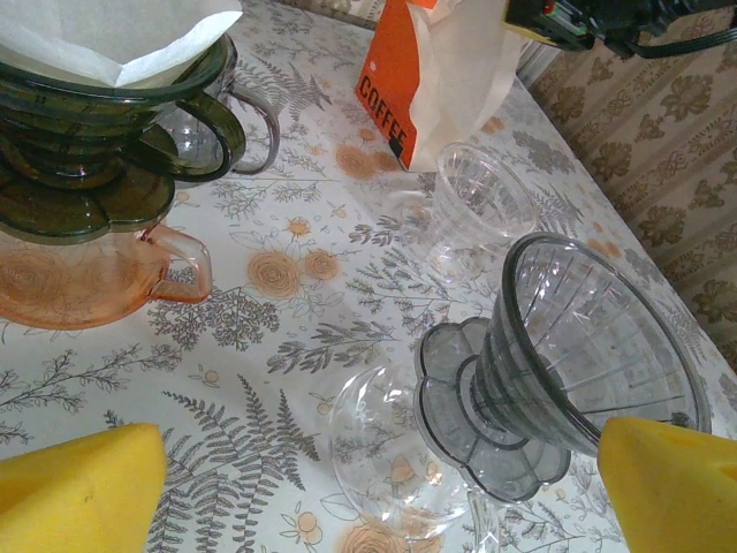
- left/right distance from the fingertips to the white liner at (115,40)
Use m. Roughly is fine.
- Left by 0.10 m.
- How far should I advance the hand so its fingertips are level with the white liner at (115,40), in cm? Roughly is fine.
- 13 cm.
